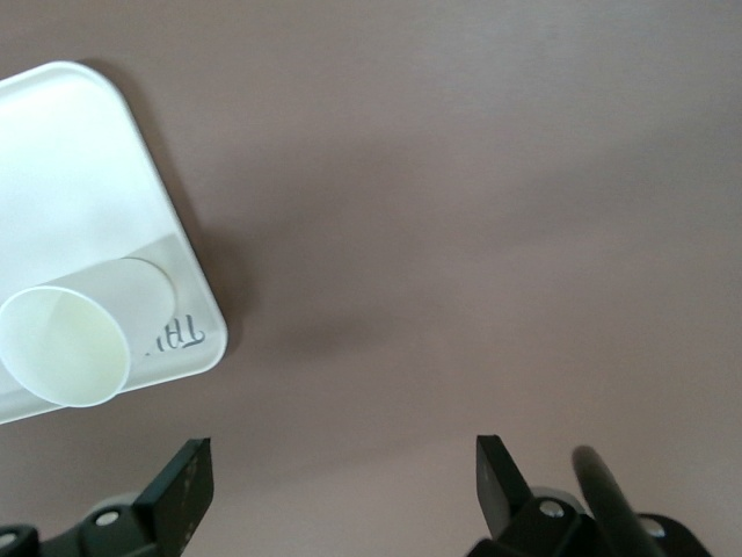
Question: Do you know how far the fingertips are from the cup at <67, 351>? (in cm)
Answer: Approx. 21.2 cm

